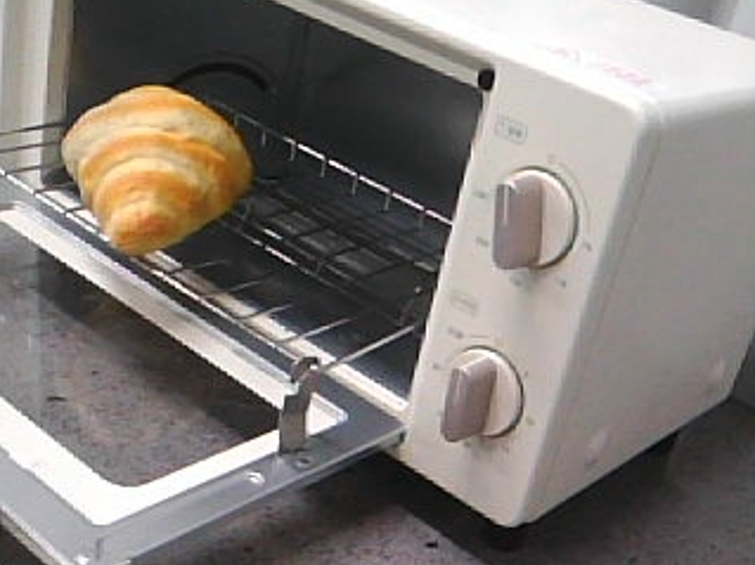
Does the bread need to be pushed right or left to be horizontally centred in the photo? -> right
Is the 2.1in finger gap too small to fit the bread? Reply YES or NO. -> YES
